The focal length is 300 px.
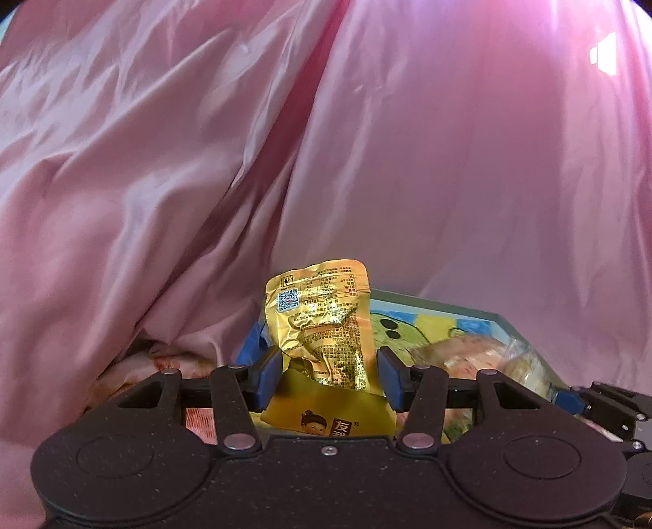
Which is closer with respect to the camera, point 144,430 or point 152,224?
point 144,430

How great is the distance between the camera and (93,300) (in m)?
0.159

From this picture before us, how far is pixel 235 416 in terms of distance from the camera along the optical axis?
6.9 centimetres

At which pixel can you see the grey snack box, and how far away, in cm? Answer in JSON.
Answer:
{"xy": [448, 307], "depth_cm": 42.4}

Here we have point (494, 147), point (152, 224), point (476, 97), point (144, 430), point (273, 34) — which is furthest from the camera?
point (494, 147)

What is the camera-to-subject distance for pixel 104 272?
0.175 m

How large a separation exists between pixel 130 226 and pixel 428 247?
13.88 inches

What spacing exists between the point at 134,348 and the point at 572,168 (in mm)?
678

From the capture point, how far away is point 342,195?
13.37 inches

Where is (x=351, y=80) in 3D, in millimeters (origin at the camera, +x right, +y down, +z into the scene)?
(23, -212, 272)

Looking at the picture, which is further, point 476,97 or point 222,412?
point 476,97

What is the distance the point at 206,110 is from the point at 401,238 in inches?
11.37

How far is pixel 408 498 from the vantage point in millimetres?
43

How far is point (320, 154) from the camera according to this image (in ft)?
1.032

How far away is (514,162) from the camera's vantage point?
376mm

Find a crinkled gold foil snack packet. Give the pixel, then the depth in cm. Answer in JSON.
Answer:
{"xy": [326, 326], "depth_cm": 14.1}

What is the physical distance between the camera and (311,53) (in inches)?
10.45

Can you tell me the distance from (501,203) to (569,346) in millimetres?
325

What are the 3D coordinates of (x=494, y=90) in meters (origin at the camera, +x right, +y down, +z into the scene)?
(0.229, -0.265, 0.316)
